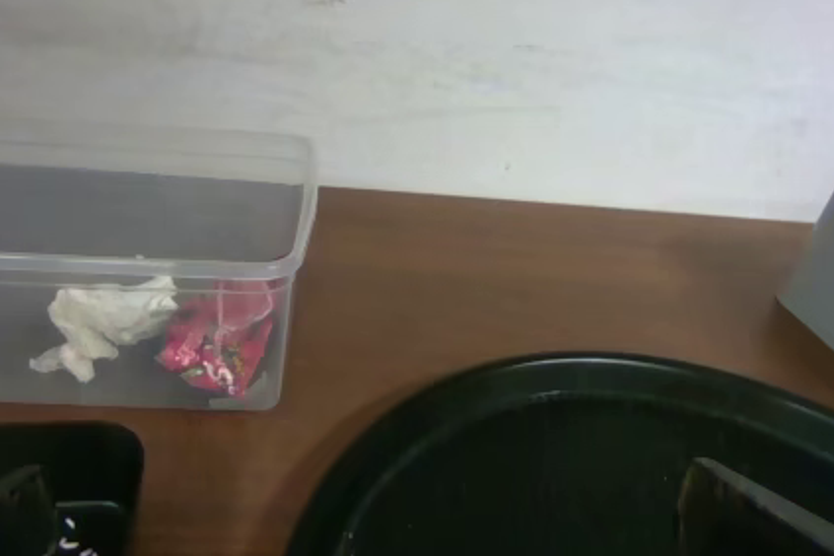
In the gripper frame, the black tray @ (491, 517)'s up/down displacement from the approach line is 0.162 metres down.
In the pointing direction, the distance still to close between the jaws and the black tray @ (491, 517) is 0.147 metres.
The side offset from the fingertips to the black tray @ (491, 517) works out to 0.056 metres right.
